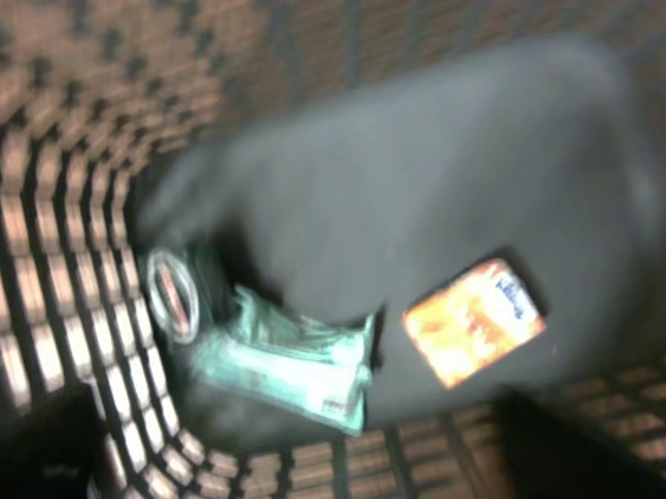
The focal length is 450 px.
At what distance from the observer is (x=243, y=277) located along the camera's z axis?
32.5 cm

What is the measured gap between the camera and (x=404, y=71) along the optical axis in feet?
1.00

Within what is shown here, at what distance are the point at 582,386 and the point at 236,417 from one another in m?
0.24

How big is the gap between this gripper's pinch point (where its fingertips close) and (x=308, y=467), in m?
0.22

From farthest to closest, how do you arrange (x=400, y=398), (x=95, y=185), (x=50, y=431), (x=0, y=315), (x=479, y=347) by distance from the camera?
(x=400, y=398) → (x=479, y=347) → (x=95, y=185) → (x=0, y=315) → (x=50, y=431)

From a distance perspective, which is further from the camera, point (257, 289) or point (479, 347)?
point (257, 289)

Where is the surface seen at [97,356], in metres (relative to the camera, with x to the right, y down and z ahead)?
(-0.136, 0.062, 0.248)

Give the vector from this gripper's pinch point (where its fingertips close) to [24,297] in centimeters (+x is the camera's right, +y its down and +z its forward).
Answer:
(-14.2, -1.0, 11.2)

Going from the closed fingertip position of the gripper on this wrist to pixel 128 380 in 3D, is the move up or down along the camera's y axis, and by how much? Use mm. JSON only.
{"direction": "down", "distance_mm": 47}

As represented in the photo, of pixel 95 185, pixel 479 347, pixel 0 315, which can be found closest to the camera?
pixel 0 315

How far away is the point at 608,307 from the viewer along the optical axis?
31.9 cm

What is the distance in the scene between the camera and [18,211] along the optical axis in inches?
8.44

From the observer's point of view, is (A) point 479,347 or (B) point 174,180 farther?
(B) point 174,180

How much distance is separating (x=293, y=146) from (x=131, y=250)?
13.8 cm

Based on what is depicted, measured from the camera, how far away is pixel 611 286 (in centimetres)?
32.0

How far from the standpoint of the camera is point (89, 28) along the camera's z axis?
0.568 feet

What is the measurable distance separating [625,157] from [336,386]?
0.813ft

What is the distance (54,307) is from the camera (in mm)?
225

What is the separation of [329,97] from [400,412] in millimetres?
224

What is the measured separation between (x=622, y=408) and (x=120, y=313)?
309mm

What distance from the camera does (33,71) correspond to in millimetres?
186

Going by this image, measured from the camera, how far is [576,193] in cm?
32.0

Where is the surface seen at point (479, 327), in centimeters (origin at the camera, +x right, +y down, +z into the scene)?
(9.3, 5.0, 29.7)

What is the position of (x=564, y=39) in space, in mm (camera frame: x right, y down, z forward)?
(153, -140, 312)

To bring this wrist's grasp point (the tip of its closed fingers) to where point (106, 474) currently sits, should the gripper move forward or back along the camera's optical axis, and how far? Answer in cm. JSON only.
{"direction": "forward", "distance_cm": 13.2}

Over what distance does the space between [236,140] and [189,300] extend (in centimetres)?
11.9

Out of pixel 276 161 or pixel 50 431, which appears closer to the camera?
pixel 50 431
